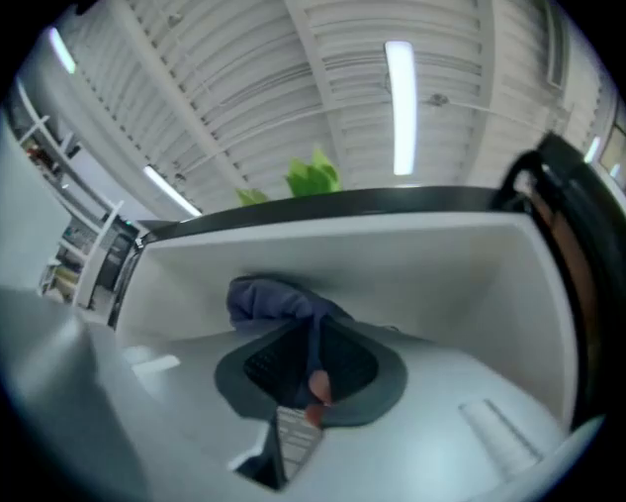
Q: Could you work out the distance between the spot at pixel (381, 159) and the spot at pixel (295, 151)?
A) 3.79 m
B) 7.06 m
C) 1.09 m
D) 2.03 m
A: C) 1.09 m
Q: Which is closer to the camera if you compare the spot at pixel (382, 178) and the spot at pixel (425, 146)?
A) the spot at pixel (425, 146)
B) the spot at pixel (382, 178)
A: A) the spot at pixel (425, 146)
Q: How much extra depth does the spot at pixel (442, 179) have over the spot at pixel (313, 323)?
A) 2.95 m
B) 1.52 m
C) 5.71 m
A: B) 1.52 m
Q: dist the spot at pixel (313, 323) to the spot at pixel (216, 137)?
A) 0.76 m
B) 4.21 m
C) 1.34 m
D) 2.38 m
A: D) 2.38 m
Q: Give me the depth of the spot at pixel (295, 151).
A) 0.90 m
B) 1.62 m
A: B) 1.62 m
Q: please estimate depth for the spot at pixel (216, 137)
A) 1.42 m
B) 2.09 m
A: A) 1.42 m
